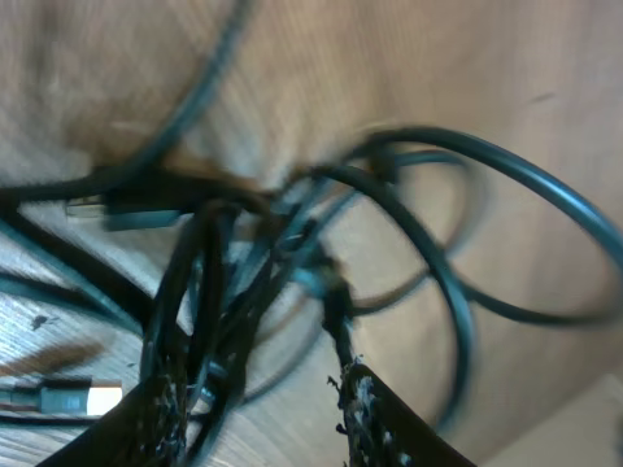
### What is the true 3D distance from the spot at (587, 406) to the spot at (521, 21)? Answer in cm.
~80.6cm

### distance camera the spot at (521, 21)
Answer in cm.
~18.0cm

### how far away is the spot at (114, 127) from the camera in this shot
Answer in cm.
~12.1cm

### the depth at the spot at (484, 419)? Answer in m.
~0.555m

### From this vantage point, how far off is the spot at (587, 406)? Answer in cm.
~77.0cm

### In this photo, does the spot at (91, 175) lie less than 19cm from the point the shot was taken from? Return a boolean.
True

